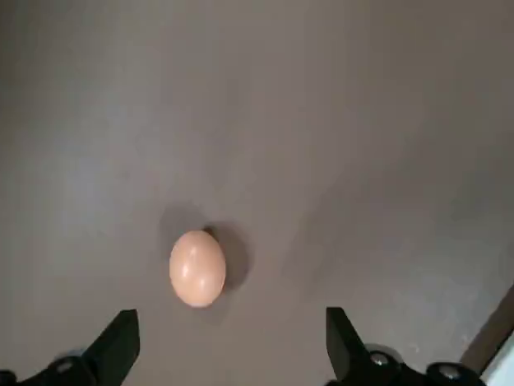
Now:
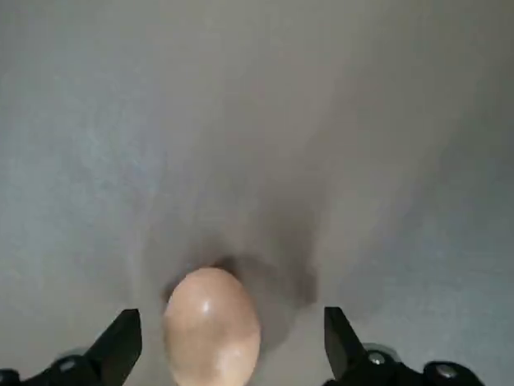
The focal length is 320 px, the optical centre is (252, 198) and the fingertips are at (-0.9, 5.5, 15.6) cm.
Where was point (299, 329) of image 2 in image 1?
[255, 273]
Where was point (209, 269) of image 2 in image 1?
[197, 230]
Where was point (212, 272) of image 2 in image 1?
[198, 231]
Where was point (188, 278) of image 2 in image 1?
[185, 235]
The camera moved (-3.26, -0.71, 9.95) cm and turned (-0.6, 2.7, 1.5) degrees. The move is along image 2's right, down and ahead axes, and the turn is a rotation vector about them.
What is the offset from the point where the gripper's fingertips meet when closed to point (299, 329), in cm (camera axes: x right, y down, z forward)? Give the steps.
In image 1: (255, 273)
Lens distortion: small
Without the rotation = (255, 273) rotated by (0.6, -2.7, -1.5) degrees = (242, 270)
Disparity in y = 270 - 329 = -59 px
Pixels from centre = 270 - 198 = 72 px
Depth = (focal length * move down - pixels from centre * move ahead) / disparity = (320 * (-0.71) - 72 * 9.95) / (-59) = (-227.2 - 716.4) / (-59) = -943.6 / (-59) = 16.0 cm
Right of the camera = (x - centre x) * depth / focal length = (299 - 252) * 16.0 / 320 = 2.4 cm
Down from the camera = (y - centre y) * depth / focal length = (329 - 198) * 16.0 / 320 = 6.5 cm
From the fingertips = (right, down, depth) - fingertips = (2.4, 6.5, 16.0) - (-0.9, 5.5, 15.6) = (3.3, 1.0, 0.4) cm
If I closed now, would that point be between the fingertips? maybe
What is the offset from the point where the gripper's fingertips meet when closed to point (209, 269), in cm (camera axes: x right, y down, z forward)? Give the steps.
In image 1: (197, 230)
Lens distortion: small
Without the rotation = (197, 230) rotated by (0.6, -2.7, -1.5) degrees = (182, 229)
Disparity in y = 229 - 269 = -40 px
Pixels from centre = 229 - 198 = 31 px
Depth = (focal length * move down - pixels from centre * move ahead) / disparity = (320 * (-0.71) - 31 * 9.95) / (-40) = (-227.2 - 308.45) / (-40) = -535.65 / (-40) = 13.4 cm
Right of the camera = (x - centre x) * depth / focal length = (209 - 252) * 13.4 / 320 = -1.8 cm
Down from the camera = (y - centre y) * depth / focal length = (269 - 198) * 13.4 / 320 = 3.0 cm
From the fingertips = (right, down, depth) - fingertips = (-1.8, 3.0, 13.4) - (-0.9, 5.5, 15.6) = (-0.9, -2.5, -2.2) cm
If I closed now, would that point be between the fingertips? no
